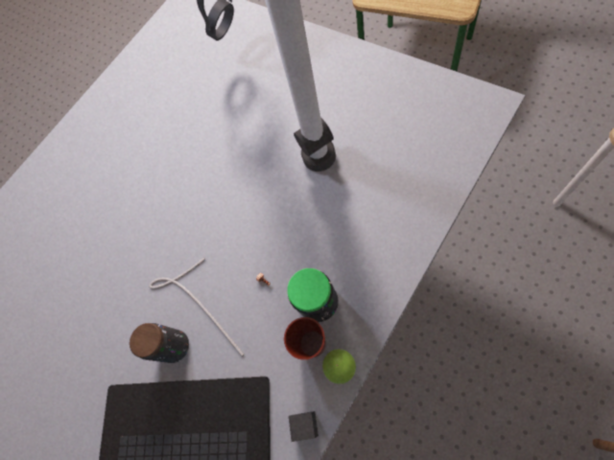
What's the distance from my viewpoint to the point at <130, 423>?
That's 82.7 centimeters.
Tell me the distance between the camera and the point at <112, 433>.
It's 82.5 centimeters away.
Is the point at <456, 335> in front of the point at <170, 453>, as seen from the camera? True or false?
False.
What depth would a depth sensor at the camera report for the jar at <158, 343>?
Maybe 76.2 centimeters.
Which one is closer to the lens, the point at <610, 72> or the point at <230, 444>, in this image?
The point at <230, 444> is the nearer one.
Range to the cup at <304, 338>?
It's 83.4 centimeters away.
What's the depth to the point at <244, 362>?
The depth is 84.2 centimeters.
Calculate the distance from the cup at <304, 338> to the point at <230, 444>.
The distance is about 24.0 centimeters.
